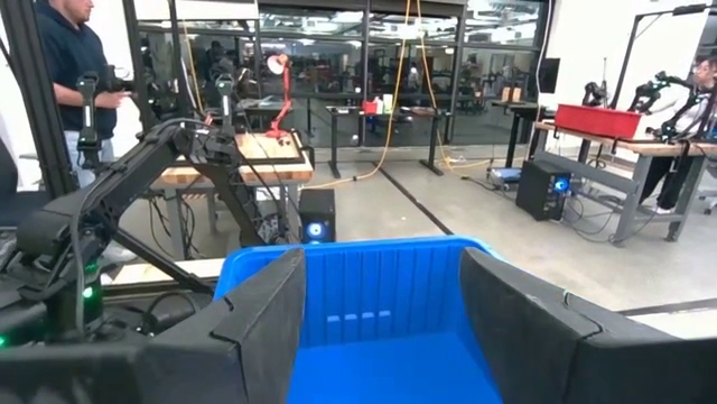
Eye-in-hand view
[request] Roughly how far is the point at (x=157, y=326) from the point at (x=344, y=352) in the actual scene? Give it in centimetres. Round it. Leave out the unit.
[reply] 34
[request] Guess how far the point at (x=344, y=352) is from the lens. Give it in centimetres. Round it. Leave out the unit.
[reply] 66
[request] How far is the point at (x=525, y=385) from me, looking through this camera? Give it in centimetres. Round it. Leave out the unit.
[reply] 7
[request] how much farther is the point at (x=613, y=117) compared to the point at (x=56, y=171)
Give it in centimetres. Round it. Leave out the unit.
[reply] 238
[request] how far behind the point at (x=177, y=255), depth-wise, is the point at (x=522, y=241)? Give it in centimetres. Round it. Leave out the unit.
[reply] 119
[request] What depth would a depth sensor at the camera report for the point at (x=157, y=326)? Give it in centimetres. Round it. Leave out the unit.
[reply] 65
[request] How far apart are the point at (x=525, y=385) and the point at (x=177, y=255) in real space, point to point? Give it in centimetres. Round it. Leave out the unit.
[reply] 213
